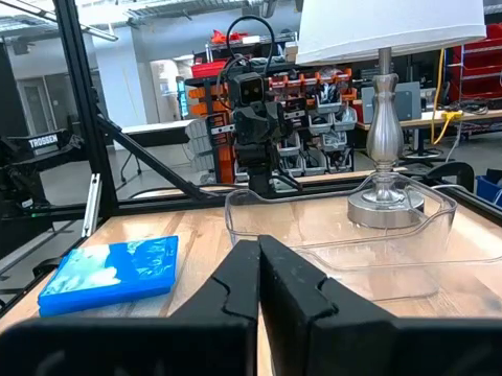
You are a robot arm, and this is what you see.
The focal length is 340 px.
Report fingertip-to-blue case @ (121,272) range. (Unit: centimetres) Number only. 39
